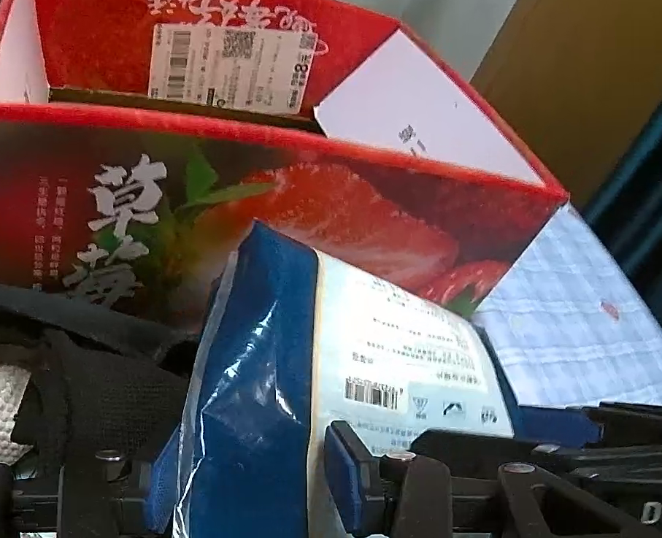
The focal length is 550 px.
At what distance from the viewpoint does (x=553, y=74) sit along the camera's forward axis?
77.0 centimetres

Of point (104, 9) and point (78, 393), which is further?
point (104, 9)

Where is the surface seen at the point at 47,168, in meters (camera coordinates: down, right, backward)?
(-0.037, -0.098, -0.171)

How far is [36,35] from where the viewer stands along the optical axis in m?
0.303

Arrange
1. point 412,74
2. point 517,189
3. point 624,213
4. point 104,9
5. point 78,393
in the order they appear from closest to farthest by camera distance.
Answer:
point 78,393 < point 517,189 < point 104,9 < point 412,74 < point 624,213

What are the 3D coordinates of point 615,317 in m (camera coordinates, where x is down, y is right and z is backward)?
(0.043, 0.290, -0.497)

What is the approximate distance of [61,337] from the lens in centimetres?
16.0

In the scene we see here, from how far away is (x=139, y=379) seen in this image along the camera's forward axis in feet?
0.529

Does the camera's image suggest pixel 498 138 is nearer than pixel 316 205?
No

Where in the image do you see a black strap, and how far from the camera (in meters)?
[31,327], 0.166 meters

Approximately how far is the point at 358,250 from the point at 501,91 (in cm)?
64.1

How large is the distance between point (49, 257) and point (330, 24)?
0.305 m

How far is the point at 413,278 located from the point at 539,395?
145mm

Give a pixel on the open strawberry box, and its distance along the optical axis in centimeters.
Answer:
(264,152), 20.3 centimeters

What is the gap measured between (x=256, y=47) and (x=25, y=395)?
321 mm

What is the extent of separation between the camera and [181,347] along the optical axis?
181 millimetres

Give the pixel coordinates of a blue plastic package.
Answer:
(257,414)

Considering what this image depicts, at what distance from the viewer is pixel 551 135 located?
0.841 metres

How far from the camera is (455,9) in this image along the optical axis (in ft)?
3.404

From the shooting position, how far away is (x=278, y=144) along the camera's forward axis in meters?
0.203
